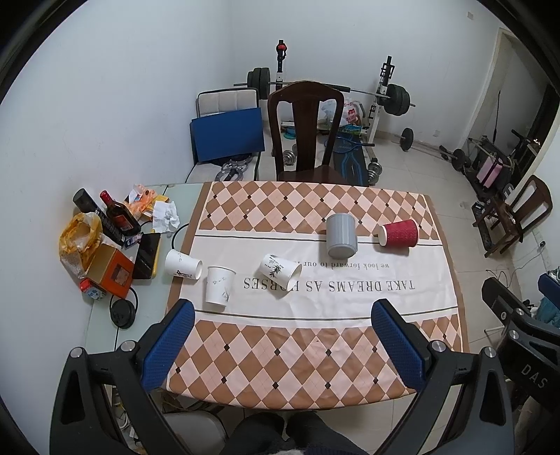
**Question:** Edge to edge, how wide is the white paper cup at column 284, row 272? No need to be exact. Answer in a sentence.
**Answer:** The span of the white paper cup at column 284, row 272 from edge to edge is 5 cm.

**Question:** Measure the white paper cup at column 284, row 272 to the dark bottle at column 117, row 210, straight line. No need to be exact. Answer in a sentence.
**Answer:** The Euclidean distance from the white paper cup at column 284, row 272 to the dark bottle at column 117, row 210 measures 49 cm.

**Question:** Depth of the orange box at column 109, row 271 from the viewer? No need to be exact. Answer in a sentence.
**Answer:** Relative to the camera, the orange box at column 109, row 271 sits at a depth of 39 cm.

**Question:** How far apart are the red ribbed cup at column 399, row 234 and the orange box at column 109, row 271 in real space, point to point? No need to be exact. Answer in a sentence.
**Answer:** The Euclidean distance from the red ribbed cup at column 399, row 234 to the orange box at column 109, row 271 measures 73 cm.

